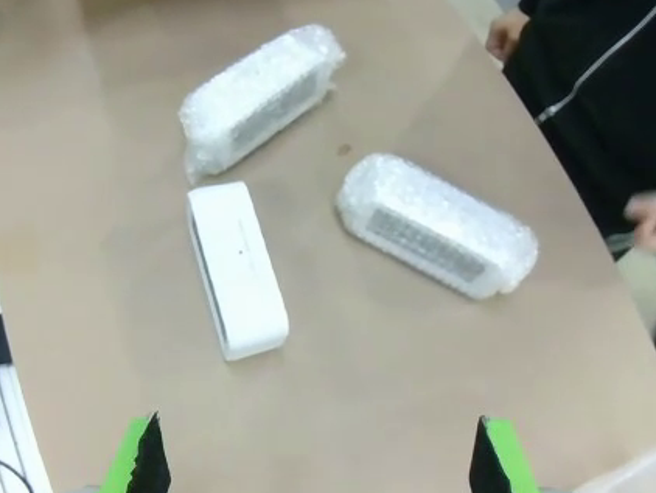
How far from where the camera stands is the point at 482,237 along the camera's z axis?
459mm

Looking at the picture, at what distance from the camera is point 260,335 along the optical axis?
0.405m

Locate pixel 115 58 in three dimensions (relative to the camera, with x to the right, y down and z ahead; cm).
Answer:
(-22.6, -20.6, 55.8)

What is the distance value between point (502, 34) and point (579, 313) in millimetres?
477

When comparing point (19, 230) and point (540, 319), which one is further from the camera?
point (540, 319)

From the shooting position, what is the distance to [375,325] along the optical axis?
1.621 feet

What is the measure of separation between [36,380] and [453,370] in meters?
0.362

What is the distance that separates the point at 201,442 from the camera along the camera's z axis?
0.427 meters

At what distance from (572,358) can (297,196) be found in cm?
31.4

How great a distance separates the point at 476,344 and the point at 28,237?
1.390ft

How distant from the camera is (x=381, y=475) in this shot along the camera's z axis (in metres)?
0.443

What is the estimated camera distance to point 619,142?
0.612 meters

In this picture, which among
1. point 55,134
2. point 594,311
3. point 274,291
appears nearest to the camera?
point 274,291

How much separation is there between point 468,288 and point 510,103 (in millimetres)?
259

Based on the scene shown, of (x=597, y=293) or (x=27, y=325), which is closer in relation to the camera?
(x=27, y=325)

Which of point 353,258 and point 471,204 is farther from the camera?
point 353,258

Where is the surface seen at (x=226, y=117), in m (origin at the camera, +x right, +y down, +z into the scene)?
(-0.084, -0.109, 0.461)

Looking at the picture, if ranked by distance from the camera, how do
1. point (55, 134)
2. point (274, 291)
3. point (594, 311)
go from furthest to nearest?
1. point (594, 311)
2. point (55, 134)
3. point (274, 291)

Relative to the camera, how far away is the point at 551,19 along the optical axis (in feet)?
2.169

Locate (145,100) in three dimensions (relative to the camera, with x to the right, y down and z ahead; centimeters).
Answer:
(-18.4, -15.1, 54.3)

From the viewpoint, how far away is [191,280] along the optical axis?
1.572 ft

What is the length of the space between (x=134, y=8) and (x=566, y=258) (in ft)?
1.827

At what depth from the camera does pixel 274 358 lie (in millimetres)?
466
